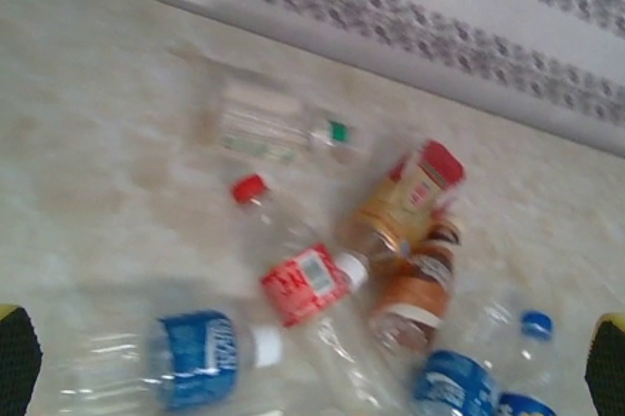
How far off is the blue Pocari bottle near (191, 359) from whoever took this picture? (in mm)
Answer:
Roughly 373 mm.
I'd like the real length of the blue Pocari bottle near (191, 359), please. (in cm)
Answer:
About 15.6 cm, I think.
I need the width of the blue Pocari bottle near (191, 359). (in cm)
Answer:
I'd put it at 6.2 cm.
